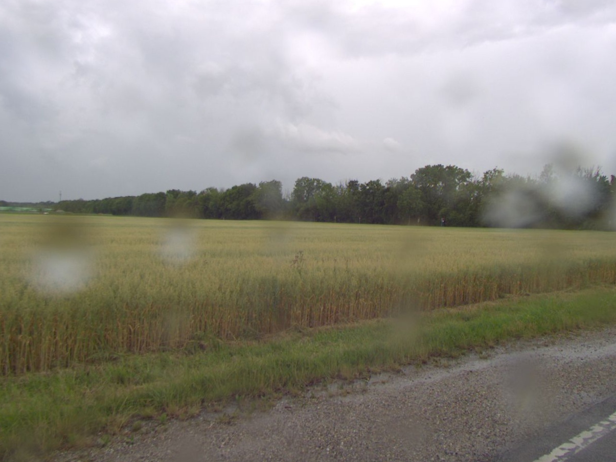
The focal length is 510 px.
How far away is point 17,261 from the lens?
29.0ft

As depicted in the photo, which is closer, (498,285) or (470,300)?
(470,300)

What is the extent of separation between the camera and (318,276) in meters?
9.22

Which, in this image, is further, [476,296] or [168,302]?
[476,296]

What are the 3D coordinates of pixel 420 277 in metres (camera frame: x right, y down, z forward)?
(2.36, 0.94, 10.66)

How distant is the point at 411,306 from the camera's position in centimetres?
1058

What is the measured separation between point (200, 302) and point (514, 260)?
9.28 meters

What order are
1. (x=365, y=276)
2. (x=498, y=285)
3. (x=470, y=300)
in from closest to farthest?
(x=365, y=276) → (x=470, y=300) → (x=498, y=285)

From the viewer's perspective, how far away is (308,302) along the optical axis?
8.80 m

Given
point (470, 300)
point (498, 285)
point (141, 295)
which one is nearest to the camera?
point (141, 295)

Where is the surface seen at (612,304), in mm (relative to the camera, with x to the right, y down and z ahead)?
(5842, 1354, 9833)

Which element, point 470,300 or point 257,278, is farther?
point 470,300

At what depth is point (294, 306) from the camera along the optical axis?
28.1 feet

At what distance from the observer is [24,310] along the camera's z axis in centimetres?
596

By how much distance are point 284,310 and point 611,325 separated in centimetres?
526

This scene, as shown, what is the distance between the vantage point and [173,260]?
10350mm

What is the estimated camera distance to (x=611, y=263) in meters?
17.5

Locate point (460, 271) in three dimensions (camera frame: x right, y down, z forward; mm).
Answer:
(3653, 937, 12191)

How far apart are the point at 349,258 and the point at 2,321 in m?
7.78

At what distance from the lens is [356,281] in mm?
9431

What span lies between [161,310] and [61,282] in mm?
1458

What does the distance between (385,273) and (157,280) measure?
4.67m

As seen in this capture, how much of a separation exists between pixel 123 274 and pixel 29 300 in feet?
6.68
